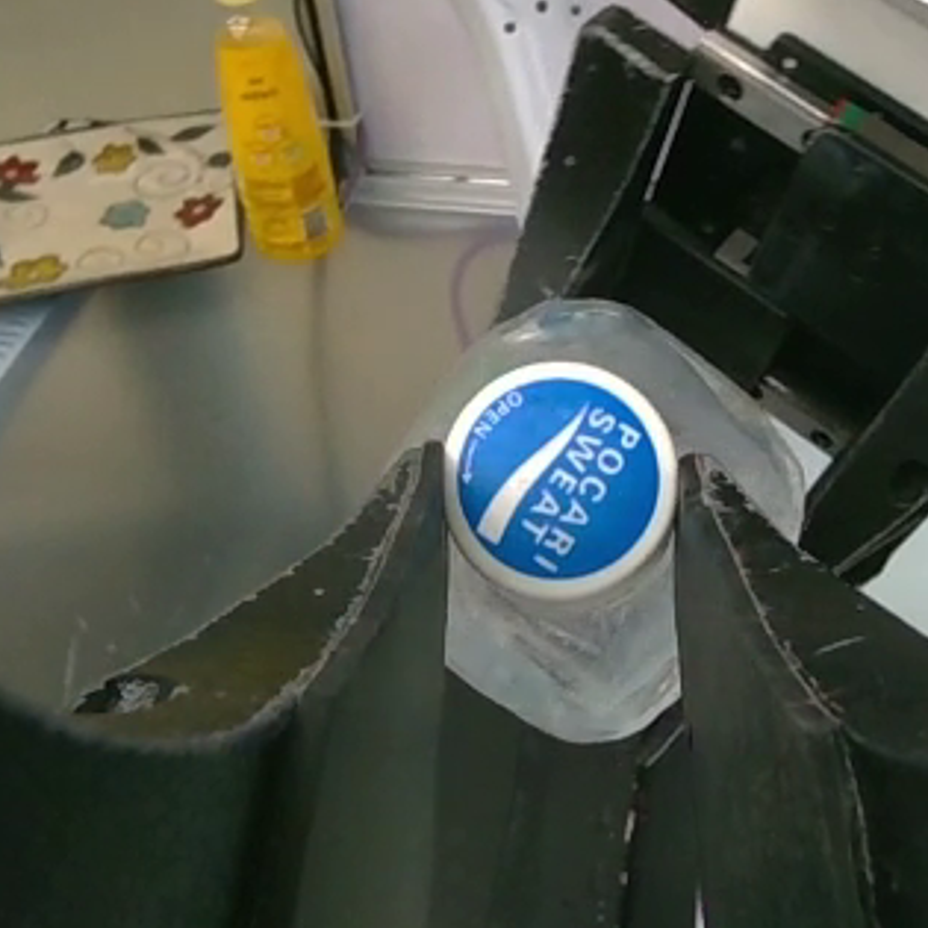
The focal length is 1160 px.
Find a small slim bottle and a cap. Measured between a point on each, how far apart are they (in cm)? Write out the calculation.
Small slim bottle: pixel (278, 139), depth ≈ 80.0 cm
Cap: pixel (558, 455), depth ≈ 13.4 cm
Difference in the image plane ≈ 25.4 cm
Depth difference = 80.0 − 13.4 = 66.6 cm
Distance = √(difference in the image plane² + depth difference²) = √(25.4² + 66.6²) = 71.3 cm
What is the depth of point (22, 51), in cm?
102.2
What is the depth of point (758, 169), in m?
0.244
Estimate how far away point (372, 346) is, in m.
0.808
